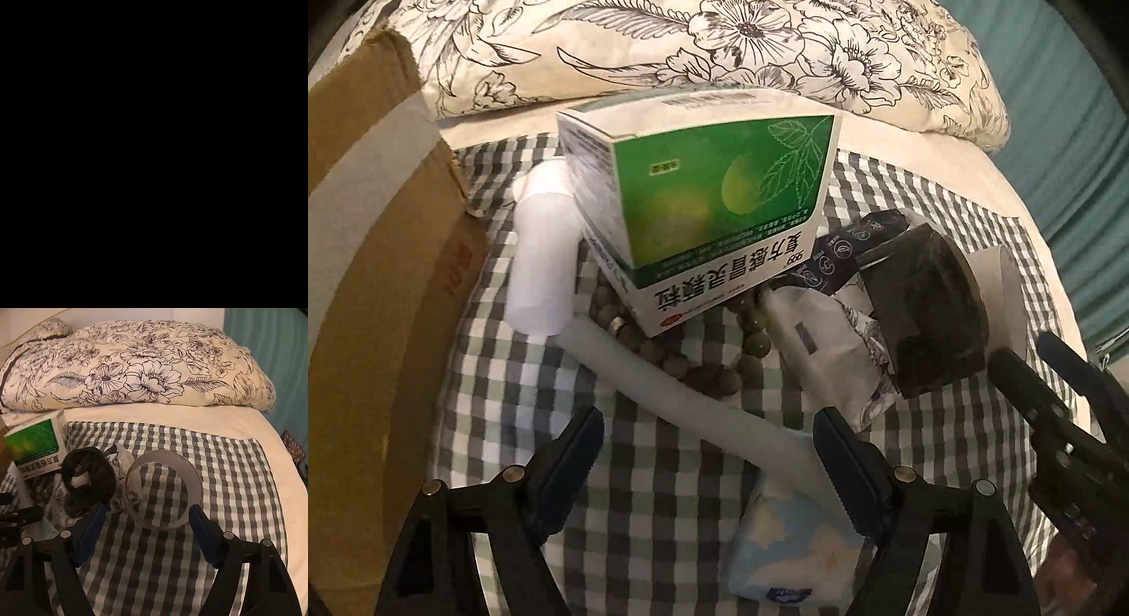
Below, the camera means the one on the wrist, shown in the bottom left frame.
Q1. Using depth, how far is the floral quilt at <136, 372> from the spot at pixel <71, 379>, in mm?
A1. Around 168 mm.

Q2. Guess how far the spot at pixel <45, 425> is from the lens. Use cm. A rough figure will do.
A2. The camera is 14 cm from the spot at pixel <45, 425>.

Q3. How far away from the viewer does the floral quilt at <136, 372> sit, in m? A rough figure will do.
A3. I'd say 0.29 m.

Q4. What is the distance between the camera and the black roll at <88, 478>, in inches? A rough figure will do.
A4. Maybe 6 in.

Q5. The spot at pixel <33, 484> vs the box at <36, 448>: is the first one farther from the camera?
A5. yep

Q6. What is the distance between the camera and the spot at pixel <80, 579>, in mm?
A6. Around 103 mm.

